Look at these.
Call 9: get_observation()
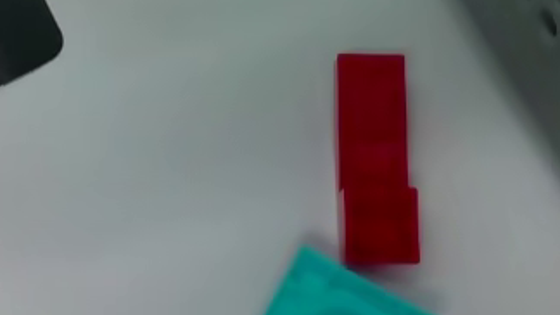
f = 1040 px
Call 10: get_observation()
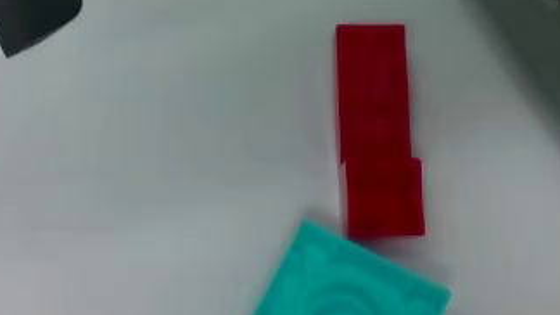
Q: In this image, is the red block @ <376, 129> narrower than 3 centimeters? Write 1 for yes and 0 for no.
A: 1
